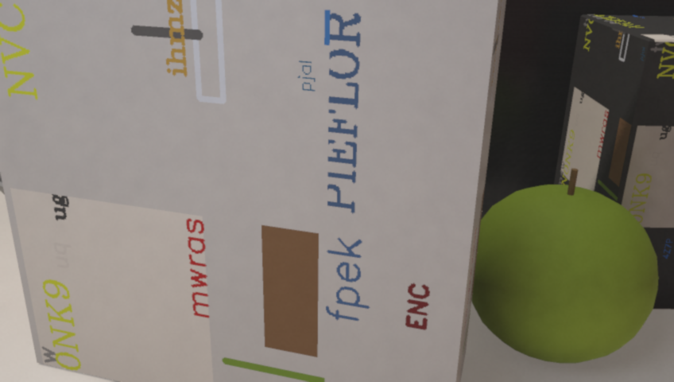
The z-distance from the camera to point 315,374 is 21.4 cm.
Of point 648,17 and point 394,132, the shallower in depth is point 394,132.
Judging by eye, point 668,65 is 25.3 cm from the camera.
